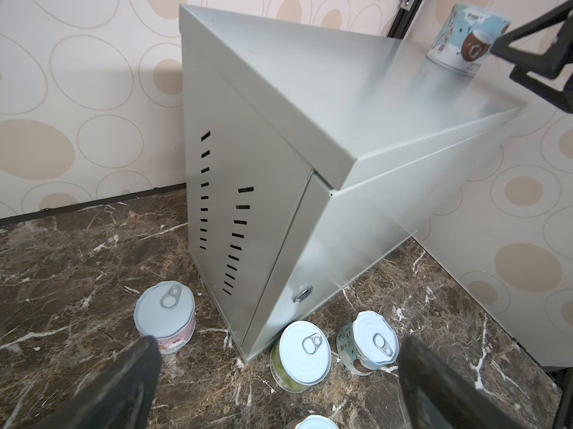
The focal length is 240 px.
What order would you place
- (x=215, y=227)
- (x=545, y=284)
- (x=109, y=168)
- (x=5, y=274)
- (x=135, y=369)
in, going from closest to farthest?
1. (x=135, y=369)
2. (x=215, y=227)
3. (x=5, y=274)
4. (x=109, y=168)
5. (x=545, y=284)

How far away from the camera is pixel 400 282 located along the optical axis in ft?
1.764

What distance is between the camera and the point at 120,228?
0.438 metres

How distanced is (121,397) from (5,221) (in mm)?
538

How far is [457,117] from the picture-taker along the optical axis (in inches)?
7.68

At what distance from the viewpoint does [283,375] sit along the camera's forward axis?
322mm

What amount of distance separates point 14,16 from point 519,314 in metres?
1.015

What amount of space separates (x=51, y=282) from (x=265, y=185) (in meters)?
0.400

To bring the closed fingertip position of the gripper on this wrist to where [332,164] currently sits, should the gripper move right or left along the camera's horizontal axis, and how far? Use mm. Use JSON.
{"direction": "right", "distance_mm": 27}

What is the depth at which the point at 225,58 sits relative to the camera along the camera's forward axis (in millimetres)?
169

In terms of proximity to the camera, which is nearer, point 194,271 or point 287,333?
point 287,333

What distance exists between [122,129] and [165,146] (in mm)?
84

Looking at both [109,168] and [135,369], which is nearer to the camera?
[135,369]

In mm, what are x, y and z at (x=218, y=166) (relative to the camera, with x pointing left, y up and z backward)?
(67, 44, -232)

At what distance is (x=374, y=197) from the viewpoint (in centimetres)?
17.3

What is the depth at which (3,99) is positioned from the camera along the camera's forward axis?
32.1cm

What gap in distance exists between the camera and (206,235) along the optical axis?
0.331 m

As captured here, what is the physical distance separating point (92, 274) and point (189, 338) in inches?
7.43

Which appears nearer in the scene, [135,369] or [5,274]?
[135,369]

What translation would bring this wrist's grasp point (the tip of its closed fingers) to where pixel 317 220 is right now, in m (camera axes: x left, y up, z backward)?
(-0.022, 0.047, -0.049)

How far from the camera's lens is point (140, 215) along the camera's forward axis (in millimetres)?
466

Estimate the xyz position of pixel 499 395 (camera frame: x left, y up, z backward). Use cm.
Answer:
(-37.4, -29.8, -43.6)

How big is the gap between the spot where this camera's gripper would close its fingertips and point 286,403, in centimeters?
31.6

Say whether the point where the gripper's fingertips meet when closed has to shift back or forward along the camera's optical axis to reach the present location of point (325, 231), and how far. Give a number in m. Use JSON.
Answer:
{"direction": "forward", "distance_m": 0.066}

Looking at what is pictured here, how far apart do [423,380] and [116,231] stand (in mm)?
502

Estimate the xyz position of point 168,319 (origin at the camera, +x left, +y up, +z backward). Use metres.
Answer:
(0.156, -0.128, -0.310)

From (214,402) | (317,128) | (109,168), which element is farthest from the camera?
(109,168)
